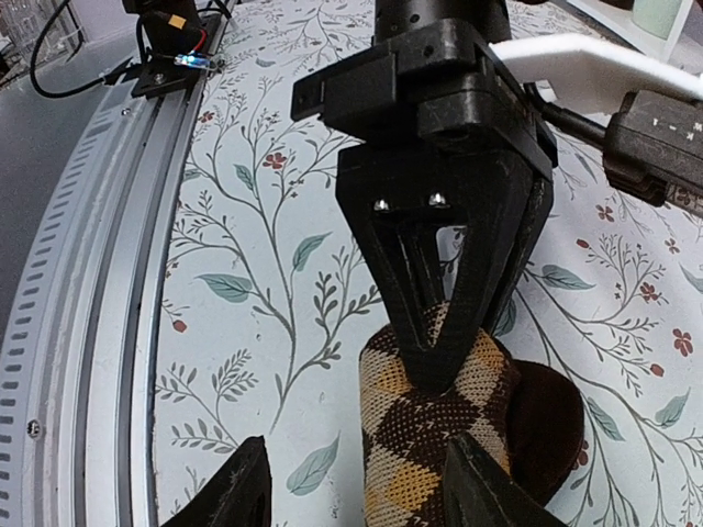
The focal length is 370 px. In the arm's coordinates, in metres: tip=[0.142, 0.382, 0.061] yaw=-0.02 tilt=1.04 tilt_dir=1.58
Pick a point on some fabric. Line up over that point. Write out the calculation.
Fabric: pixel (409, 425)
Where the gripper would land: (361, 457)
Gap right in the image ~ 0.015 m
Gap up in the image ~ 0.009 m
Image right, in the arm's axes = (cos(yaw), sin(yaw)) = (cos(-0.02), sin(-0.02)) = (1.000, -0.020)
Image up, in the arm's axes = (-sin(yaw), cos(yaw)) = (0.020, 1.000)
Move = gap right * image right + gap up * image up = 0.015 * (1.000, -0.020) + 0.009 * (0.020, 1.000) = (0.015, 0.009) m
Target = tip + move = (0.142, 0.382) + (0.015, 0.009) = (0.157, 0.391) m
Distance to move = sqrt(0.015**2 + 0.009**2) = 0.017 m
Already lined up (within 0.02 m)? 0.017 < 0.02, so yes
